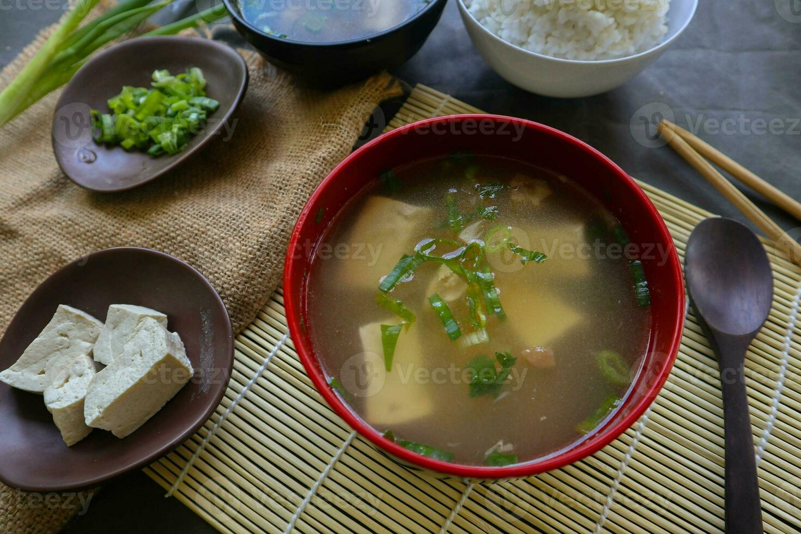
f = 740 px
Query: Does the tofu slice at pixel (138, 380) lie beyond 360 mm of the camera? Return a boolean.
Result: False
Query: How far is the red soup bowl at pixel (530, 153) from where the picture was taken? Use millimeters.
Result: 269 mm
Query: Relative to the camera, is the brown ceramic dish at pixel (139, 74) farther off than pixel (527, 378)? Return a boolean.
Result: True
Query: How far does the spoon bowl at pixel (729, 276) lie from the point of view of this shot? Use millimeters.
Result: 280 mm
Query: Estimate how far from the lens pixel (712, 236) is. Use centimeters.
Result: 28.6 cm
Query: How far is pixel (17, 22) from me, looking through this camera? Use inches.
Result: 14.8 in
